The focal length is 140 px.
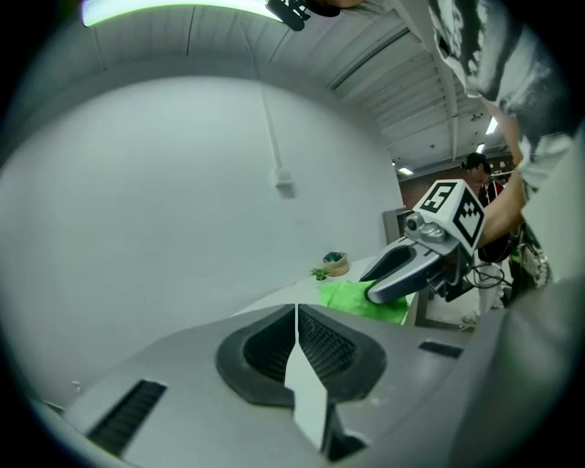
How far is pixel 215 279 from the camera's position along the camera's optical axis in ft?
1.779

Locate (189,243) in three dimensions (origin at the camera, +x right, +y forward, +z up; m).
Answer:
(-0.439, 0.501, -0.040)

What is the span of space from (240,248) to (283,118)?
0.892 m

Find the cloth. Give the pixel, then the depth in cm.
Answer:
(361, 301), 15.6 cm

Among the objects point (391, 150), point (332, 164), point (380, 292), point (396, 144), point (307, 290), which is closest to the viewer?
point (380, 292)

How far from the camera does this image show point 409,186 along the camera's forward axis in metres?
4.252

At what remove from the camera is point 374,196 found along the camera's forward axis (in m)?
1.238

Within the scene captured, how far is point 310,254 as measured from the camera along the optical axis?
80.0 cm

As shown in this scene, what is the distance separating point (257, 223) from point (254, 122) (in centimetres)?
61.5

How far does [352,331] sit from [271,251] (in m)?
0.639

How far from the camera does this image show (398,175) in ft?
13.610

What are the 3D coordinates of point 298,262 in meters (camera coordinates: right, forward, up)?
(0.028, 0.756, -0.160)

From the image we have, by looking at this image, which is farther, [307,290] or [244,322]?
[307,290]

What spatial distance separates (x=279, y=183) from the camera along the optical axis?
697 mm

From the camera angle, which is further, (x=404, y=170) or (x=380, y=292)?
(x=404, y=170)

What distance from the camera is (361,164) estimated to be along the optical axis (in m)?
1.177

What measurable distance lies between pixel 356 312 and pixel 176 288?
0.660 meters

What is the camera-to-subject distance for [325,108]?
3.342ft
